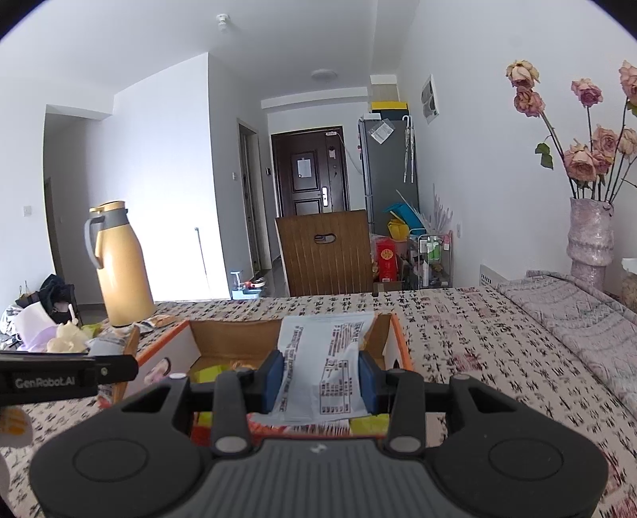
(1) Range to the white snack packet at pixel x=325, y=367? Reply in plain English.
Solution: From where the picture was taken, the white snack packet at pixel x=325, y=367 is about 13.8 cm away.
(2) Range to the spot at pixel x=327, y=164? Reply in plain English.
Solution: From where the picture was taken, the spot at pixel x=327, y=164 is about 455.1 cm away.
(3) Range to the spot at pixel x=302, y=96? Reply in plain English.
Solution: From where the picture was taken, the spot at pixel x=302, y=96 is about 390.8 cm away.
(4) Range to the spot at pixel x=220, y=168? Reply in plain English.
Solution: From where the picture was taken, the spot at pixel x=220, y=168 is about 276.9 cm away.
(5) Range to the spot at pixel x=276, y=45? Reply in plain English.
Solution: From where the picture was taken, the spot at pixel x=276, y=45 is about 229.3 cm away.
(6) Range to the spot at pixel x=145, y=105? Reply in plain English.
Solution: From where the picture was taken, the spot at pixel x=145, y=105 is about 236.9 cm away.
